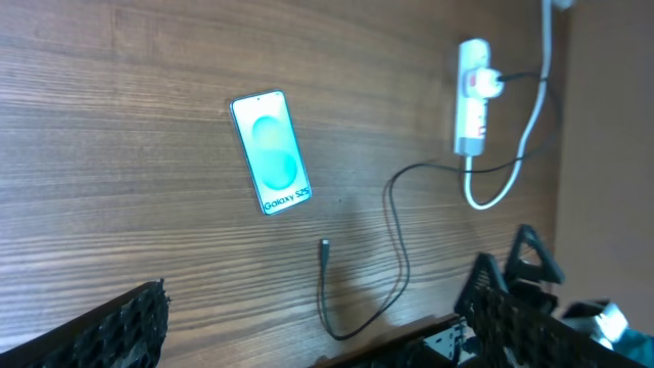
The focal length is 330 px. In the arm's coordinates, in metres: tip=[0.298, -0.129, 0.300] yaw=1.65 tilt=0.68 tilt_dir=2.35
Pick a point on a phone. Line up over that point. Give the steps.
Phone: pixel (260, 110)
Where the gripper would land: (175, 204)
Offset right in the picture ≈ 0.093 m
Offset up in the picture ≈ 0.109 m
Picture right, in the arm's axes = (cos(yaw), sin(yaw)) = (cos(1.65), sin(1.65)) = (-0.079, 0.997)
Picture up, in the arm's axes = (-sin(yaw), cos(yaw)) = (-0.997, -0.079)
Move = offset right * picture right + offset up * picture up = 0.093 * (-0.079, 0.997) + 0.109 * (-0.997, -0.079) = (-0.116, 0.084) m
Target = tip + move = (0.298, -0.129) + (-0.116, 0.084) = (0.182, -0.045) m
Length of the move = sqrt((-0.116)^2 + 0.084^2) = 0.143 m
Lined up already (within 0.02 m)? 0.143 >= 0.02, so no
